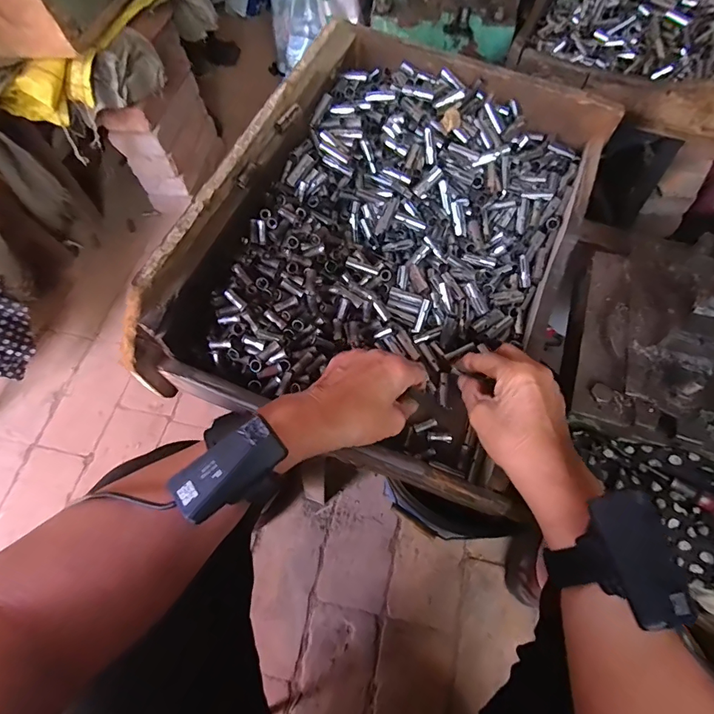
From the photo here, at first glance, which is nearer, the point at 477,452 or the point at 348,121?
the point at 477,452

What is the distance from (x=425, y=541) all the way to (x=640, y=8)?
858 mm

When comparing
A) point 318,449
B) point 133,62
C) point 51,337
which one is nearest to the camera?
point 318,449

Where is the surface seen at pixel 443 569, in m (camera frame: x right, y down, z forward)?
(0.146, 0.360, 0.719)

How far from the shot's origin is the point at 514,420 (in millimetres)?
324

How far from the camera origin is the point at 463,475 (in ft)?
1.349

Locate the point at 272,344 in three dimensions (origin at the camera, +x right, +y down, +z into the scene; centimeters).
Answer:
(-8.1, -1.1, 41.1)

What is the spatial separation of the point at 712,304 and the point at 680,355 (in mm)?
66

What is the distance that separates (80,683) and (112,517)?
9.8 cm

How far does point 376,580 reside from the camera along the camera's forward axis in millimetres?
724

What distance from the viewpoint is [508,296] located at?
47.2cm

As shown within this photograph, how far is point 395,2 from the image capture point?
26.20 inches

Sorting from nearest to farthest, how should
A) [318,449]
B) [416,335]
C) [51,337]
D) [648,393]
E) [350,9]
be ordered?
[318,449], [648,393], [416,335], [51,337], [350,9]

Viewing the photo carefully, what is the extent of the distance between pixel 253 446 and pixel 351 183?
357mm

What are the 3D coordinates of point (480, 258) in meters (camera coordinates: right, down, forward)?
(0.142, -0.113, 0.492)

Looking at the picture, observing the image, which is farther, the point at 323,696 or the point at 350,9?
the point at 350,9

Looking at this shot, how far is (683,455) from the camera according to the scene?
0.398 meters

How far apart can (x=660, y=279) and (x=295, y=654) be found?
724 mm

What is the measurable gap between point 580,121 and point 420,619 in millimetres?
747

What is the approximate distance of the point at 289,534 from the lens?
2.483 feet

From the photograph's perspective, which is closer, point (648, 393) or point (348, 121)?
point (648, 393)

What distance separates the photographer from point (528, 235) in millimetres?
503

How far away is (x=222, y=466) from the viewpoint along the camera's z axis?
10.02 inches
